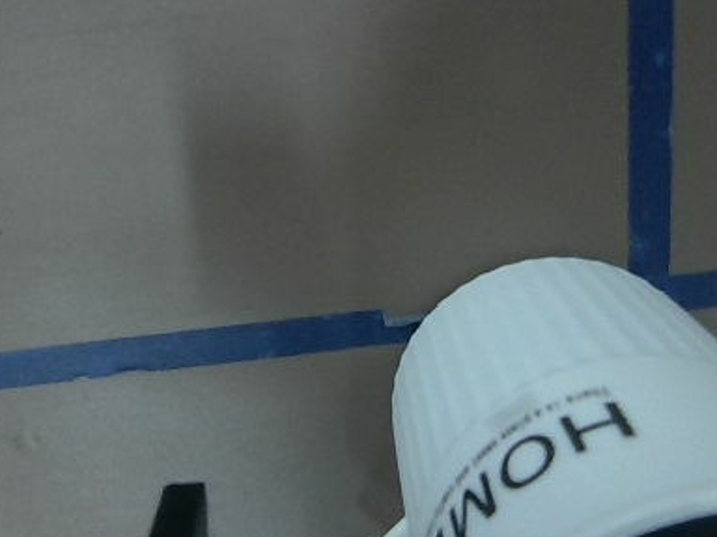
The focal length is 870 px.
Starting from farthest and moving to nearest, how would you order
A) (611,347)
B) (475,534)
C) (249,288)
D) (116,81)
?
(249,288) → (116,81) → (611,347) → (475,534)

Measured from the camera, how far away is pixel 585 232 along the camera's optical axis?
0.210m

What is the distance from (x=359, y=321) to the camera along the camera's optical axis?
214mm

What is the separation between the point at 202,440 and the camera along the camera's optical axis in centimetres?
22.3

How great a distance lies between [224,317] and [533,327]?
0.075 meters

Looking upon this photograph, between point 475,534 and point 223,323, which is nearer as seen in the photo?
point 475,534

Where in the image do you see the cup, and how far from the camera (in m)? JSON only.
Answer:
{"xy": [566, 405], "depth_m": 0.151}

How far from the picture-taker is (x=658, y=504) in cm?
12.4

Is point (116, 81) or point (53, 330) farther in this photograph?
point (53, 330)

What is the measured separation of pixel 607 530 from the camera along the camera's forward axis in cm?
12.4

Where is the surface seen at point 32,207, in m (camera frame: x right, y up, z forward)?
(-0.076, 0.014, 0.197)

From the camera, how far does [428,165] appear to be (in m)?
0.201

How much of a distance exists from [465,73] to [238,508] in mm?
126

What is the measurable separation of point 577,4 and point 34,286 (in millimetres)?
141

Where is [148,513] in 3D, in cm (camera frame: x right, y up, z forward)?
(-5.6, -6.5, 22.9)

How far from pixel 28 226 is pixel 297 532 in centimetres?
10.7

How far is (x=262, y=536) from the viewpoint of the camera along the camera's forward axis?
23.5 cm

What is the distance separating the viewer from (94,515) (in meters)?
0.228
